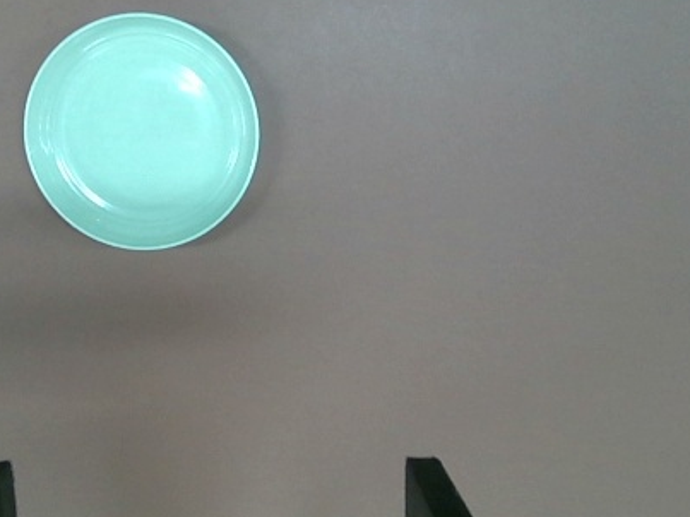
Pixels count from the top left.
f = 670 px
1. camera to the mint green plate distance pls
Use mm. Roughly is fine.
About 577 mm
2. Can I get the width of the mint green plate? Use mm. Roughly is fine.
About 197 mm
